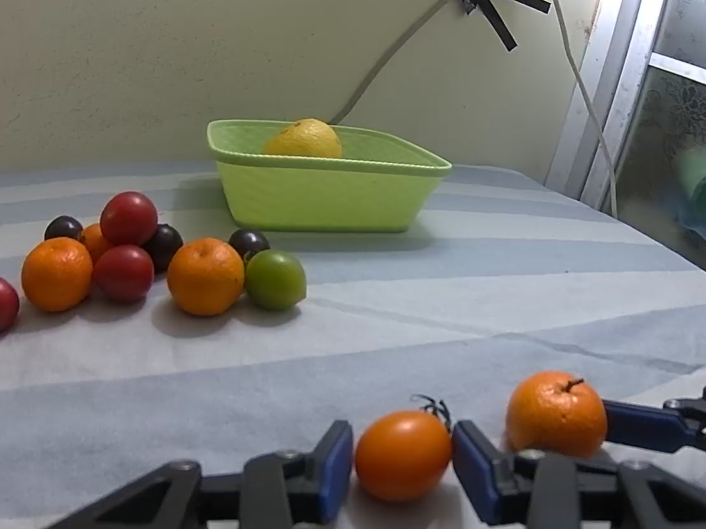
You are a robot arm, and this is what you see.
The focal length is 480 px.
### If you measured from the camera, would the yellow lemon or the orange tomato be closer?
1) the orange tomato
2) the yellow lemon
1

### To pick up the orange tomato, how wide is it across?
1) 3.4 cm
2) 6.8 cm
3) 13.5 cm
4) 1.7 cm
1

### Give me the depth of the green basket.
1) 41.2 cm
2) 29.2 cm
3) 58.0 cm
2

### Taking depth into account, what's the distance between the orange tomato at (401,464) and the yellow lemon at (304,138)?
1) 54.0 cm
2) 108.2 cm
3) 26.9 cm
3

